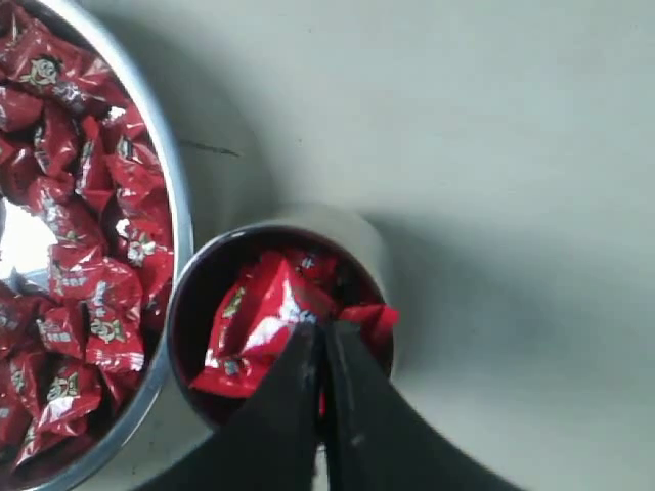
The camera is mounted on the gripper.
Q1. Estimate the sideways and vertical offset of the red candy located at (74, 396) from the gripper's line of sight. Use inches. Use a full sentence.
A1. For a straight-on approach to the red candy located at (74, 396), shift the end effector 4.1 inches to the left and 2.8 inches down.

Q2. At what distance from the camera does the red candy located at (74, 396) appear? Use inches. Use a full sentence.
A2. The red candy located at (74, 396) sits 8.4 inches from the camera.

